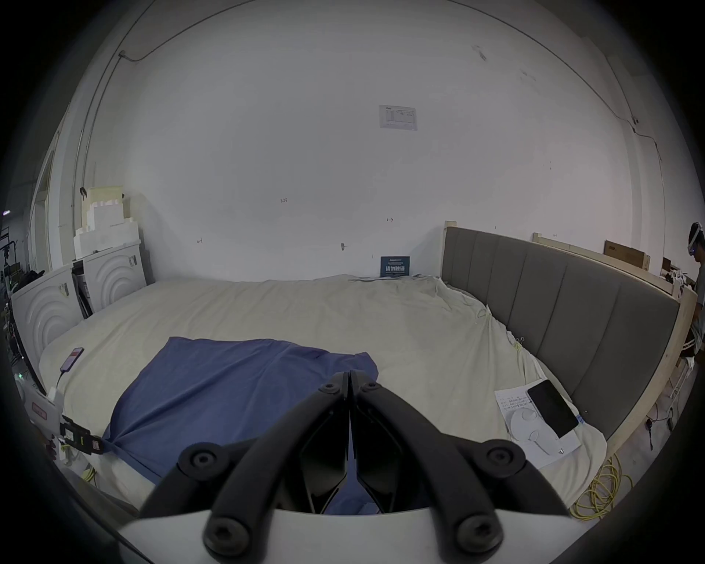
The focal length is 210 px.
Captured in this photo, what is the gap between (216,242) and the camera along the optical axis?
1.166 meters

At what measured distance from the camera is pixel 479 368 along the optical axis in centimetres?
42.4

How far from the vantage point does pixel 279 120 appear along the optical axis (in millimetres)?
945

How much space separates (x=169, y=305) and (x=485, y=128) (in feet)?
6.929

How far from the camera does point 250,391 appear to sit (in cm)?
39.0

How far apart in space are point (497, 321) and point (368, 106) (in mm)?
1270

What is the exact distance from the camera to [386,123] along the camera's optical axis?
972mm

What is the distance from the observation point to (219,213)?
111.0cm

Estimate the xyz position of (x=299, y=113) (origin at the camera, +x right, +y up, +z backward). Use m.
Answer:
(-0.312, 0.995, -0.937)

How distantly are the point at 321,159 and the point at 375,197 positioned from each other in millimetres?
380

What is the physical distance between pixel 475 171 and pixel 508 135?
18.35 inches

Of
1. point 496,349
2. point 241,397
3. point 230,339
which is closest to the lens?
point 241,397

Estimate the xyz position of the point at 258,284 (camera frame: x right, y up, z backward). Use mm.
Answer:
(-523, -11, -1082)

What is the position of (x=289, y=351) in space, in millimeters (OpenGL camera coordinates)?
(-153, -165, -470)

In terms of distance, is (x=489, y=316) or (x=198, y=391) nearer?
(x=198, y=391)

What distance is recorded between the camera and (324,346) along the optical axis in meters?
0.565

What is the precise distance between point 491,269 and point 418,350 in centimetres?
42.3

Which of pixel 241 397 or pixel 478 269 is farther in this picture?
pixel 478 269

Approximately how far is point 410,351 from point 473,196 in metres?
1.110

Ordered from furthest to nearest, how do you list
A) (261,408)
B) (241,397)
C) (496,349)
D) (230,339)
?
1. (230,339)
2. (496,349)
3. (241,397)
4. (261,408)

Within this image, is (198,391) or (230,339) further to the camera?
(230,339)

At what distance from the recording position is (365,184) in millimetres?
1093

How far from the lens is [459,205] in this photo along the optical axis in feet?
3.697
